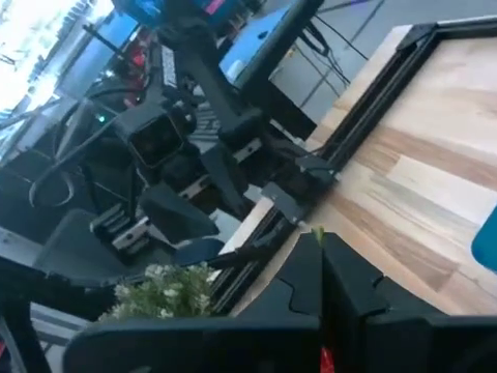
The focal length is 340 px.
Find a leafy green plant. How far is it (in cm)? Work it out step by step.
Pixel: (173, 294)
Edge pixels: (115, 293), (210, 289)
Apparent size = sqrt((210 - 115)**2 + (293 - 289)**2) = 95 px
Real size ~ 13.7 cm
Distance = focal length * real size / apparent size = 340 * 13.7 / 95 = 49.0 cm
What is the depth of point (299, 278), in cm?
7.3
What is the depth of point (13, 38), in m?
2.83
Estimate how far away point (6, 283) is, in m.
0.47
